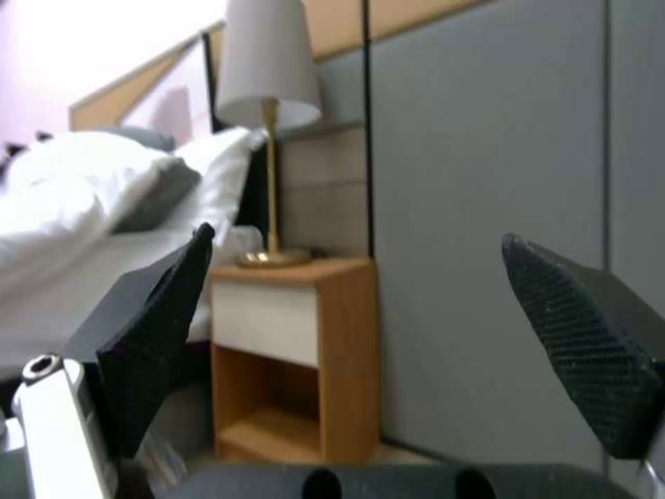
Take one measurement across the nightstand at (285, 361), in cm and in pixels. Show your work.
Real span ≈ 47.2 cm
Opposite edges: (212, 362), (378, 360)
Span in pixels = √((378 - 212)² + (362 - 360)²) = 166 px
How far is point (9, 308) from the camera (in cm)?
61.0
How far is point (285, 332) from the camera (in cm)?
77.8
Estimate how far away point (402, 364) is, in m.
0.955
